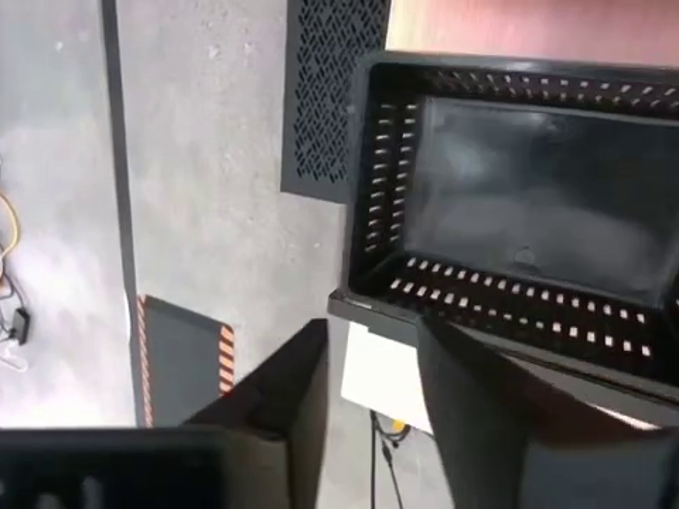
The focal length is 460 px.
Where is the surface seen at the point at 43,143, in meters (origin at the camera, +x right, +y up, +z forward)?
(-1.283, 0.480, 1.944)

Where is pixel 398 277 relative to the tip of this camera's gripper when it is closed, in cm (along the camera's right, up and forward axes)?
(2.4, 0.7, 14.5)

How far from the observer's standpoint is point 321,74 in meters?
0.700

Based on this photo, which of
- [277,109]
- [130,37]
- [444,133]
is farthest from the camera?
[130,37]

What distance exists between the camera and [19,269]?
7.735 ft

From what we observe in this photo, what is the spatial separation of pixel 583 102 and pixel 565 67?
3.9 centimetres

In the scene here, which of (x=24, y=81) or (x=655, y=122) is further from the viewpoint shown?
(x=24, y=81)

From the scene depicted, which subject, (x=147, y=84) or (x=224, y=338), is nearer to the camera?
(x=147, y=84)

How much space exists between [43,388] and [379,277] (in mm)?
3108

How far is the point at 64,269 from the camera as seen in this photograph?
218.4 cm

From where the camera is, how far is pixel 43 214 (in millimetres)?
2111

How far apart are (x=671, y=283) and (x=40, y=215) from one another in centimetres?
248.2

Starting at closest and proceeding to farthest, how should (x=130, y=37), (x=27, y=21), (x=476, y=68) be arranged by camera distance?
(x=476, y=68) → (x=130, y=37) → (x=27, y=21)

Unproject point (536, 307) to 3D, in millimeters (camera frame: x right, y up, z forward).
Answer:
(100, -27, 233)

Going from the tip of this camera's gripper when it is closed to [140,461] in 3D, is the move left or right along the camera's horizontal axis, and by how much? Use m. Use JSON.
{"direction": "left", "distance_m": 0.023}

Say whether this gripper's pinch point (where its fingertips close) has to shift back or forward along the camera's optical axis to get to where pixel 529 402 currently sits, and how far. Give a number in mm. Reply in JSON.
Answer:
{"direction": "back", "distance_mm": 44}

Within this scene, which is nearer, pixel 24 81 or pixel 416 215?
pixel 416 215

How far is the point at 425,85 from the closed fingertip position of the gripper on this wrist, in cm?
15.0

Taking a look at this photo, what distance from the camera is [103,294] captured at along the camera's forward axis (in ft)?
6.926

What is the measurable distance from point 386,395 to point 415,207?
0.281 meters

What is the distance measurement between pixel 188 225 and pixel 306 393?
1747 millimetres

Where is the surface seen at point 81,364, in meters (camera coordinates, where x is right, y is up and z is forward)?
(-1.382, -0.587, 2.401)

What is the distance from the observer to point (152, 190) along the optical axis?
174.7 centimetres

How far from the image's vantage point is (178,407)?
212.3 cm

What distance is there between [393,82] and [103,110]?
1.844 m

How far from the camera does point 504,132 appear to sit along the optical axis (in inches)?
9.04

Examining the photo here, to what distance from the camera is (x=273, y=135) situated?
1434mm
